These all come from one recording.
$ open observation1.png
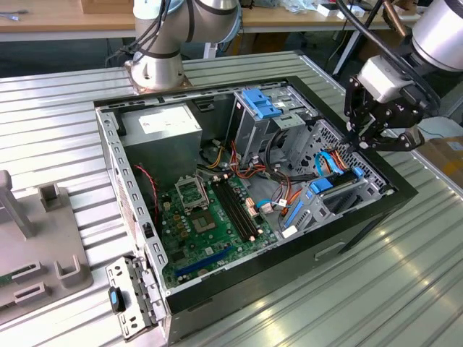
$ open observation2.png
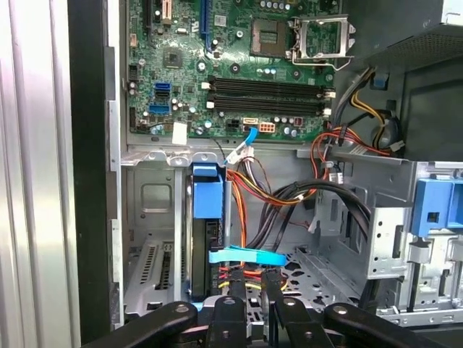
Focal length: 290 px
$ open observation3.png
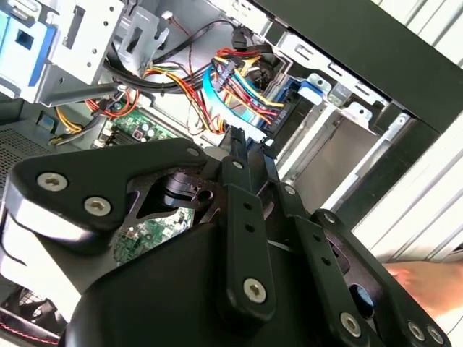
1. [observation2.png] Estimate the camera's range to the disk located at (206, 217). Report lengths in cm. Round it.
21 centimeters.
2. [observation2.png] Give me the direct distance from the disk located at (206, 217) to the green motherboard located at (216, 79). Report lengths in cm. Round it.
19 centimeters.
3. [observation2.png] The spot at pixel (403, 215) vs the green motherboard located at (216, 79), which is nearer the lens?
The spot at pixel (403, 215).
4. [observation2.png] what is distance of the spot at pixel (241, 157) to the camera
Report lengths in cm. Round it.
35 centimeters.
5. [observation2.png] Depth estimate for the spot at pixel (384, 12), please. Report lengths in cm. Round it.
28 centimeters.
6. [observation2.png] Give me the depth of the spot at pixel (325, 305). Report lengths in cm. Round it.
27 centimeters.
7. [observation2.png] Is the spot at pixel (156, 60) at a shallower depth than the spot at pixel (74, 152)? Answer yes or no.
No.
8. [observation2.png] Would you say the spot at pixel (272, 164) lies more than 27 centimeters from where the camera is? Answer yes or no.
Yes.
